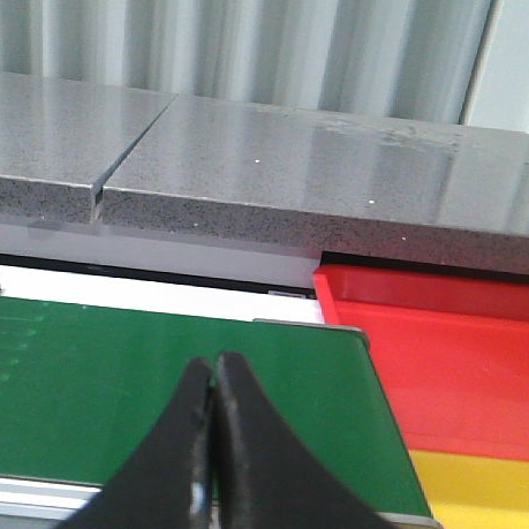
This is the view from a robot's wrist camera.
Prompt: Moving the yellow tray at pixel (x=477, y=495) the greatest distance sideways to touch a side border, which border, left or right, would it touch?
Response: Left.

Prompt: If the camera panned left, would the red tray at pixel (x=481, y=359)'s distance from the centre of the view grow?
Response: Yes.

